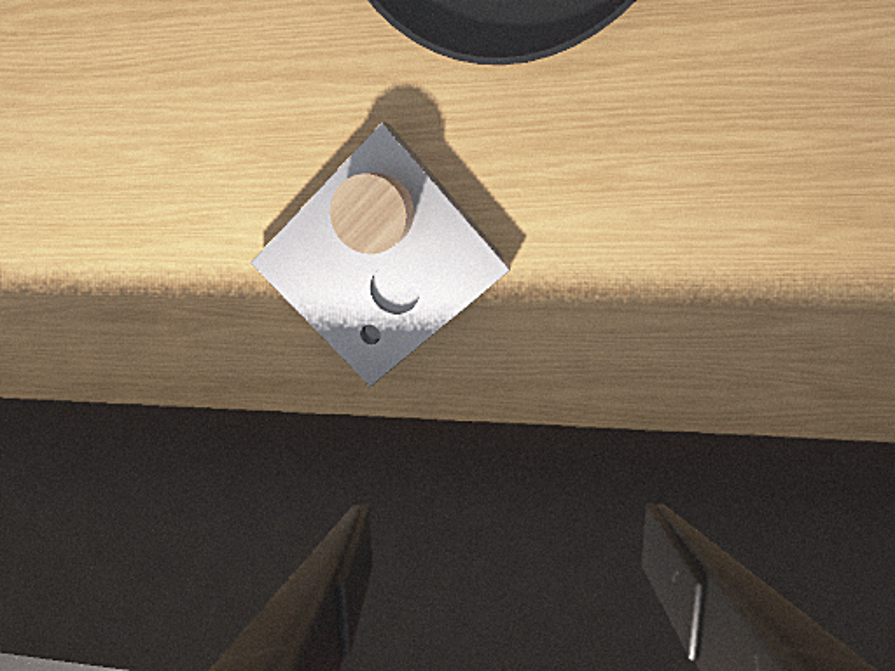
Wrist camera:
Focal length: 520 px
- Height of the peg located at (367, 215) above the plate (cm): 2.3 cm
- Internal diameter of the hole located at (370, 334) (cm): 1.5 cm
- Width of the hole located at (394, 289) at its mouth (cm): 3.6 cm
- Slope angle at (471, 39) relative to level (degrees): 24 degrees
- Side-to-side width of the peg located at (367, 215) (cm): 4.9 cm
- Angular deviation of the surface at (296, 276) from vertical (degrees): 90 degrees
